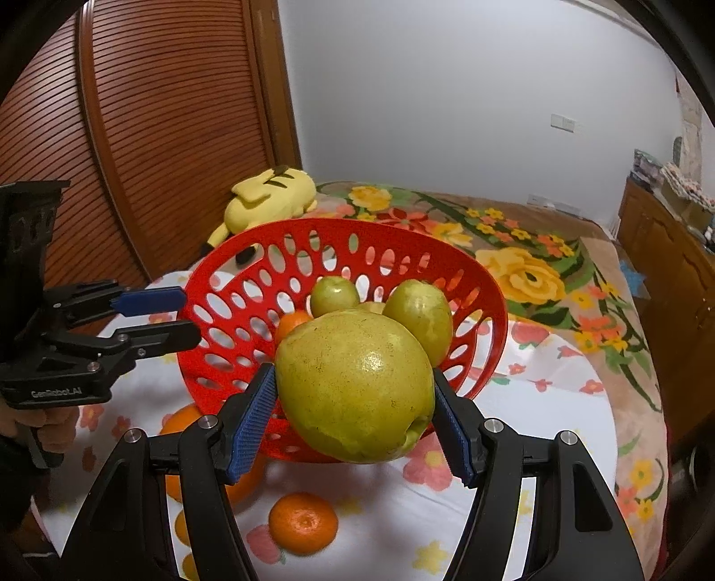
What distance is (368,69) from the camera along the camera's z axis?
54.61 inches

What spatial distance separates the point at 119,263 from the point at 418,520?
0.929 metres

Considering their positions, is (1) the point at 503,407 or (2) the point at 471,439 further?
(1) the point at 503,407

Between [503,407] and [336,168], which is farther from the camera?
[336,168]

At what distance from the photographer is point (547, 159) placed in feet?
4.260

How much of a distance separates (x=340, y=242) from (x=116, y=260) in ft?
2.526

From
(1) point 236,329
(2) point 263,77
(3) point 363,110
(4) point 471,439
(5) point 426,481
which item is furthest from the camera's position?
(3) point 363,110

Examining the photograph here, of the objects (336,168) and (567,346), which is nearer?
(567,346)

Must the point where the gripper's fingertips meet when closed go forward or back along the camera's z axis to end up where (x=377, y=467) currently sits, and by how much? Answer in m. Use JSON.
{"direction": "forward", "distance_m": 0.052}

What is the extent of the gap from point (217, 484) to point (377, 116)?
81.01 inches

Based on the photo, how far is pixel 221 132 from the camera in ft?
2.625

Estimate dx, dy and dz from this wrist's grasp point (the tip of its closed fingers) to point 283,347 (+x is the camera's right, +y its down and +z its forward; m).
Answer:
(-0.027, -0.017, -0.026)

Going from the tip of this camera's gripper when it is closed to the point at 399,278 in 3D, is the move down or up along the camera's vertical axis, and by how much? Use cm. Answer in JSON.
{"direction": "up", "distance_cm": 5.4}

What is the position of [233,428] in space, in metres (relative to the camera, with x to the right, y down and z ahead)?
(-0.036, 0.040, 0.072)

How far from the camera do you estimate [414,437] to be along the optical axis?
87 millimetres

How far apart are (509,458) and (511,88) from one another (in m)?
1.934

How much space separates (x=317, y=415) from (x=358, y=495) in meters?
0.138

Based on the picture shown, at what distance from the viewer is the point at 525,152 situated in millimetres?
1352

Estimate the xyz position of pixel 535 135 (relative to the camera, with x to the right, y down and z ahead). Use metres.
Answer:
(1.181, -1.029, 1.238)

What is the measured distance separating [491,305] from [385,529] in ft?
0.577

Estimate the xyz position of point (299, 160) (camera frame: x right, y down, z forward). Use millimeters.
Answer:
(-417, -1104, 2020)

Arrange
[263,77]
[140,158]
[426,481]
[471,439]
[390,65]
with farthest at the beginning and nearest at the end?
[390,65]
[263,77]
[140,158]
[426,481]
[471,439]

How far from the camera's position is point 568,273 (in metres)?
0.707

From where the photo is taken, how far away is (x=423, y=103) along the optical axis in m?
1.435

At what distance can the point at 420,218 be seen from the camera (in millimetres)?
1017

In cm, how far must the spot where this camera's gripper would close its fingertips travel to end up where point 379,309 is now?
10.9

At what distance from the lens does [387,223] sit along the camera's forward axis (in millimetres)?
1017
